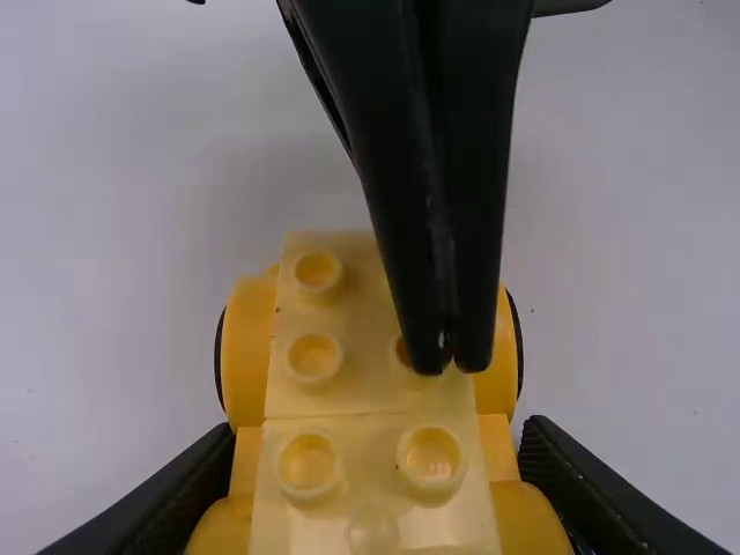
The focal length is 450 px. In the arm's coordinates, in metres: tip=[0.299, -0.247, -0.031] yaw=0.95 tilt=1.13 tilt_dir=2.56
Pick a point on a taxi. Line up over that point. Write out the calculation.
Taxi: at (291, 399)
Going straight down, the gripper lands at: (382, 445)
Gap right in the picture ≈ -0.011 m
Gap up in the picture ≈ -0.003 m
Picture right, in the arm's axes = (cos(yaw), sin(yaw)) = (cos(0.95), sin(0.95)) = (0.582, 0.813)
Picture up, in the arm's axes = (-sin(yaw), cos(yaw)) = (-0.813, 0.582)
Move = gap right × picture right + gap up × picture up = -0.011 × (0.582, 0.813) + (-0.003) × (-0.813, 0.582) = (-0.004, -0.011) m
New position = tip + move = (0.299, -0.247) + (-0.004, -0.011) = (0.295, -0.258) m
Length of the move = √((-0.004)² + (-0.011)²) = 0.012 m
Lined up before the move (within 0.02 m)? 0.012 < 0.02, so yes
